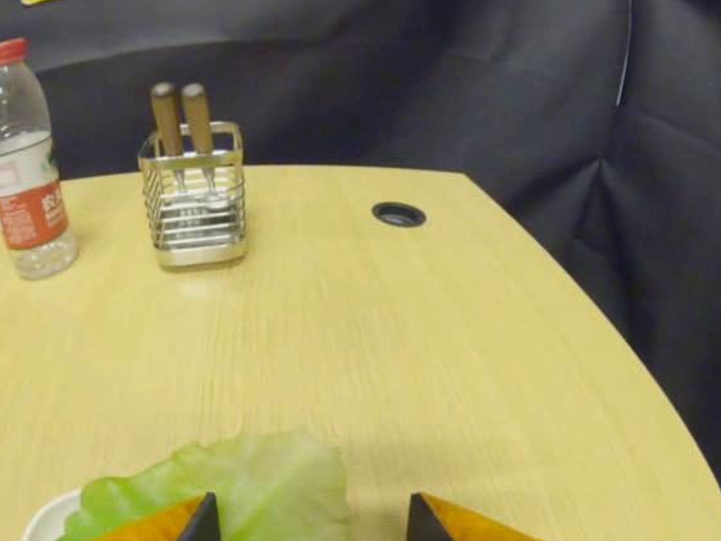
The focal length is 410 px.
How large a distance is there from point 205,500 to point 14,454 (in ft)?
0.46

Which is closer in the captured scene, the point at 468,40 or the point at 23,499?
the point at 23,499

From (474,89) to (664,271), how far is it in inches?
19.53

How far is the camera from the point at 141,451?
17.3 centimetres

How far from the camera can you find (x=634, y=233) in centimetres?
65.3

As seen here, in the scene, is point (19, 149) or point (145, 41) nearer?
point (19, 149)

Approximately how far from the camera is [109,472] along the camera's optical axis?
6.18 inches

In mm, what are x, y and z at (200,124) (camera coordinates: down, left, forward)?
(-106, 95, 225)

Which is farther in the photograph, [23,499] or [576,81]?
[576,81]

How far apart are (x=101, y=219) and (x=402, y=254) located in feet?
1.05

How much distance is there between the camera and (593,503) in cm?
17.3

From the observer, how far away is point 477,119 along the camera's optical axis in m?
0.69

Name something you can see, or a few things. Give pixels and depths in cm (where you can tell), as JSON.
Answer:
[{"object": "wire utensil holder", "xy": [194, 196]}, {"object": "water bottle", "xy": [22, 164]}, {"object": "light wooden table", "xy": [396, 363], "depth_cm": 26.0}]

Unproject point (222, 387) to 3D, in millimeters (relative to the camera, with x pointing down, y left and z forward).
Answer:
(77, 81, 222)

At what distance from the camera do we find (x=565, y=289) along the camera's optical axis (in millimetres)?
377

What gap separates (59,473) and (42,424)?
4.1 centimetres

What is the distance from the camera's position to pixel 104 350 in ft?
0.76

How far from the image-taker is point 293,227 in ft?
1.32
